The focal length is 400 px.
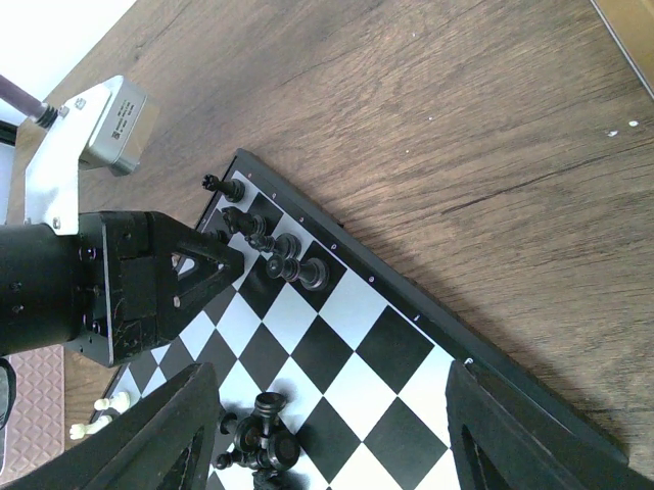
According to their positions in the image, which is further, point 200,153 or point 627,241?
point 200,153

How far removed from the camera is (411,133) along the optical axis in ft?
0.771

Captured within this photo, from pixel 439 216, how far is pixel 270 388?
0.466 ft

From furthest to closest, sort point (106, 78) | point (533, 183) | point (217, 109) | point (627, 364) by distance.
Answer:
point (106, 78), point (217, 109), point (533, 183), point (627, 364)

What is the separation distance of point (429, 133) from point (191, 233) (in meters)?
0.145

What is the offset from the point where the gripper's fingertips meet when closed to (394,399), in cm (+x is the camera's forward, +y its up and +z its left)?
(9.9, -4.1, -3.3)

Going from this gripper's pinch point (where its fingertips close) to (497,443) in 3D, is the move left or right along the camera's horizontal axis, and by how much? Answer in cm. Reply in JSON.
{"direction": "right", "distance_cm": 3.0}

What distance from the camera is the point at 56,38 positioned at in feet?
1.877

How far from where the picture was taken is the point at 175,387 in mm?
79

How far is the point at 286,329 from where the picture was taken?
0.792ft

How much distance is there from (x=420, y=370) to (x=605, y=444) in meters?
0.074

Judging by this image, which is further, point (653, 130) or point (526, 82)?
point (526, 82)

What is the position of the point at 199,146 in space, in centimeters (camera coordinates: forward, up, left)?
(35.9, 8.9, 11.3)

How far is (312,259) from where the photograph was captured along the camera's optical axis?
0.230 metres

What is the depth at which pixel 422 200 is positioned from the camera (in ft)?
0.731

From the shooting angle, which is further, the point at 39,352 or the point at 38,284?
the point at 39,352

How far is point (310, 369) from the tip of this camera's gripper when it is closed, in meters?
0.137

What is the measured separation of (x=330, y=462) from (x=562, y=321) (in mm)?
135

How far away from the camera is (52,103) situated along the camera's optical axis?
2.024 ft

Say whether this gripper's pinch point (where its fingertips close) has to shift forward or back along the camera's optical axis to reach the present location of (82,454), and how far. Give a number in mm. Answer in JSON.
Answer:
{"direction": "back", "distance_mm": 39}

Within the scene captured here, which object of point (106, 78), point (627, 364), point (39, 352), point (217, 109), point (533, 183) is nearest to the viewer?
point (627, 364)

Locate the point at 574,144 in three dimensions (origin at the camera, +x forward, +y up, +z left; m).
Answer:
(0.183, 0.047, -0.116)

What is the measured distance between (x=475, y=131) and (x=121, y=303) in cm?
19.2

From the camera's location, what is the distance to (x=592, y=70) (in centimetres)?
18.4

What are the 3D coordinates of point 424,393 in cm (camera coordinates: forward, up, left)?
(18.7, -7.0, -4.7)

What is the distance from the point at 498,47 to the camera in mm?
213

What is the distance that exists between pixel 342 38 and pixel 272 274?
0.182 metres
